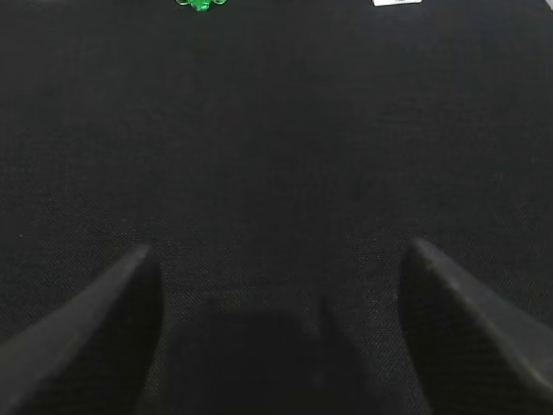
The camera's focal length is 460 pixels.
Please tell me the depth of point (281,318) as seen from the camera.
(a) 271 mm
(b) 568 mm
(a) 271 mm
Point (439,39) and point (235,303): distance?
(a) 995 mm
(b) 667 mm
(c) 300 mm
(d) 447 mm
(c) 300 mm
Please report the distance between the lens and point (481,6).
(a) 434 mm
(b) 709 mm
(a) 434 mm
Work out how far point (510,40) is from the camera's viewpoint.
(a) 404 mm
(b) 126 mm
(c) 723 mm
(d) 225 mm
(a) 404 mm
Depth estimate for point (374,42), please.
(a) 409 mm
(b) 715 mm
(a) 409 mm
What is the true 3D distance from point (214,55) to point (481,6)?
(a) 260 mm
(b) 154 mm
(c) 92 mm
(a) 260 mm
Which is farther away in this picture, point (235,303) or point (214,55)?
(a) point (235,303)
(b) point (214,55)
(b) point (214,55)
